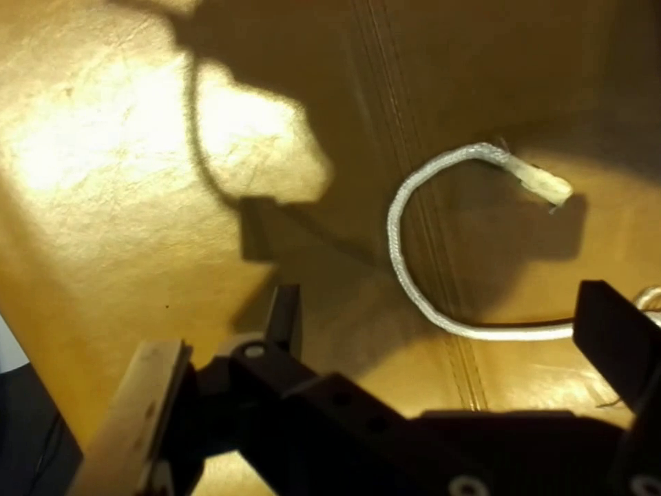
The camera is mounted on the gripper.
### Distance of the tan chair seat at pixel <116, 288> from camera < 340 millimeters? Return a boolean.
True

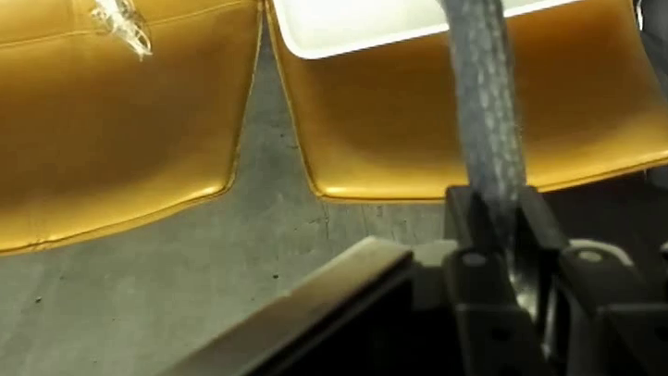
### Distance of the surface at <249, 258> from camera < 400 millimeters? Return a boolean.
False

